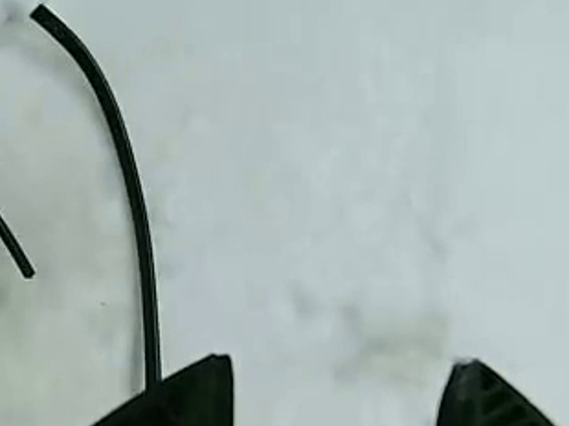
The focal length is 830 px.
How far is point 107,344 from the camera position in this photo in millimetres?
246

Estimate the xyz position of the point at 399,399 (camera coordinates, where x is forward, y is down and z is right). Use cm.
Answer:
(26.3, 5.9, 3.7)

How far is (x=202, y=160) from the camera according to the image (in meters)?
0.27

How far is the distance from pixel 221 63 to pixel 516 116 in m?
0.11

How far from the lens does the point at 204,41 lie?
28.3cm

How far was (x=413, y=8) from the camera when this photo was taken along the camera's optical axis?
0.31 metres

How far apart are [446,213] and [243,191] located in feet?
0.23

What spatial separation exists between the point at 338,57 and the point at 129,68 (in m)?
0.07

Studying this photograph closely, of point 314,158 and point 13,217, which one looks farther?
point 314,158

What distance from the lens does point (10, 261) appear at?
24.7 centimetres

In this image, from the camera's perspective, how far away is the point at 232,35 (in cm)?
28.6

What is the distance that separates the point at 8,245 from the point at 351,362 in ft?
0.36

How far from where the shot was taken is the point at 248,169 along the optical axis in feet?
0.90

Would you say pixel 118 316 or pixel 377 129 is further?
pixel 377 129

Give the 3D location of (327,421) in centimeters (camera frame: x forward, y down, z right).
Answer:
(25.5, 6.5, 1.3)

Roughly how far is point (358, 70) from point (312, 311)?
3.44 inches

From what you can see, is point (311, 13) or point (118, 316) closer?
point (118, 316)

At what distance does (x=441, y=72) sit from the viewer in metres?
0.30

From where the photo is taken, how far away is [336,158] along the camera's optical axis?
0.28 metres

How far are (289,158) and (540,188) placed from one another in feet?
0.30

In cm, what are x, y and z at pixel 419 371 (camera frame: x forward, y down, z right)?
(26.7, 5.1, 4.3)
